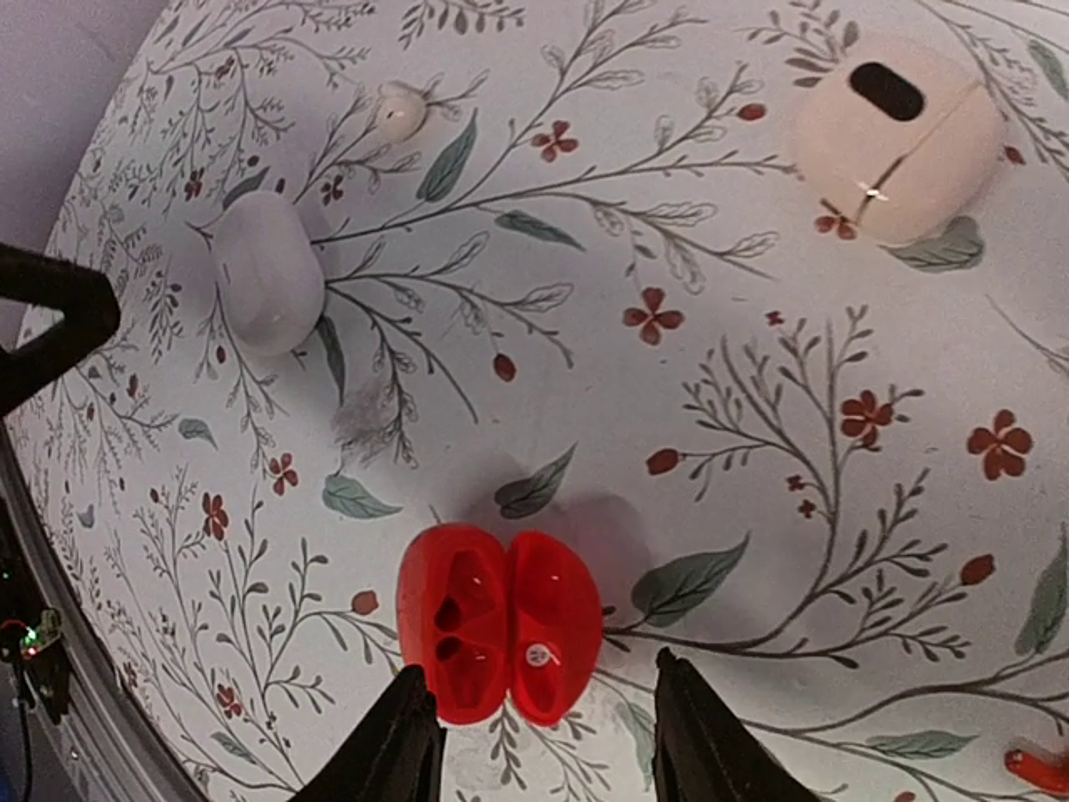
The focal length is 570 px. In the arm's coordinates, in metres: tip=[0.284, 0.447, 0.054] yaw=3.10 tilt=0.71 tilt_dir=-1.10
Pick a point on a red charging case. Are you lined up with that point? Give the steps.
Red charging case: at (498, 622)
Going straight down, the gripper lands at: (593, 647)
Error right in the picture ≈ -0.021 m
Error up in the picture ≈ 0.005 m
Picture right, in the arm's axes = (cos(yaw), sin(yaw)) = (cos(3.10), sin(3.10)) = (-0.999, 0.042)
Picture up, in the arm's axes = (-sin(yaw), cos(yaw)) = (-0.042, -0.999)
Move = error right · picture right + error up · picture up = -0.021 · (-0.999, 0.042) + 0.005 · (-0.042, -0.999) = (0.021, -0.006) m
Target = tip + move = (0.284, 0.447) + (0.021, -0.006) = (0.305, 0.441) m
Distance to move = √(0.021² + (-0.006)²) = 0.022 m
Lined up (within 0.02 m)? 0.022 ≥ 0.02, so no
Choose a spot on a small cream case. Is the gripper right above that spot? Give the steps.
Small cream case: at (899, 129)
Going straight down, the gripper lands at: (593, 647)
Error right in the picture ≈ 0.080 m
Error up in the picture ≈ 0.107 m
Picture right, in the arm's axes = (cos(yaw), sin(yaw)) = (cos(3.10), sin(3.10)) = (-0.999, 0.042)
Picture up, in the arm's axes = (-sin(yaw), cos(yaw)) = (-0.042, -0.999)
Move = error right · picture right + error up · picture up = 0.080 · (-0.999, 0.042) + 0.107 · (-0.042, -0.999) = (-0.084, -0.104) m
Target = tip + move = (0.284, 0.447) + (-0.084, -0.104) = (0.200, 0.343) m
Distance to move = √((-0.084)² + (-0.104)²) = 0.134 m
Lined up (within 0.02 m)? 0.134 ≥ 0.02, so no
